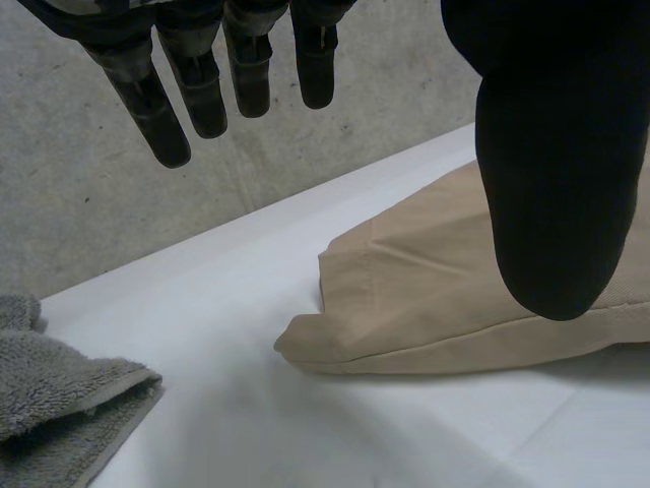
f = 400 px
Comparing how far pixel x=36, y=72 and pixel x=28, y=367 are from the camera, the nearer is pixel x=28, y=367.
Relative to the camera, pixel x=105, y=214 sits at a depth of 54.0 cm.
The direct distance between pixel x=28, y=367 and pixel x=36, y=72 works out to 43.5 cm.
